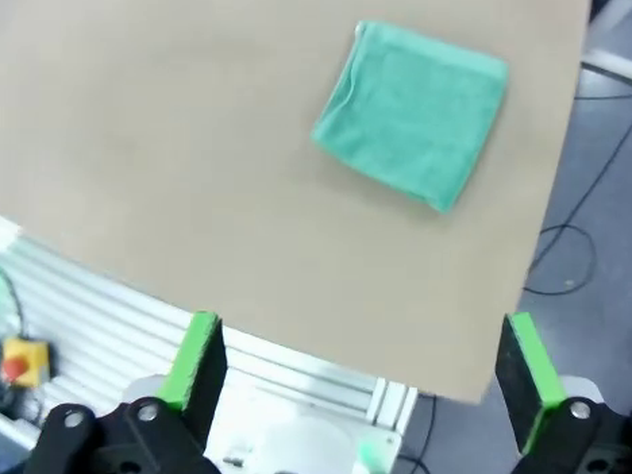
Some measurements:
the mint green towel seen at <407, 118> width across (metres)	0.17
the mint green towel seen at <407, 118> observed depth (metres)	0.52
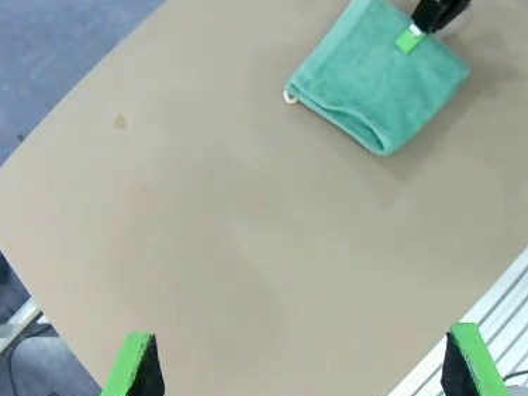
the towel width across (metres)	0.17
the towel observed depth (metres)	0.62
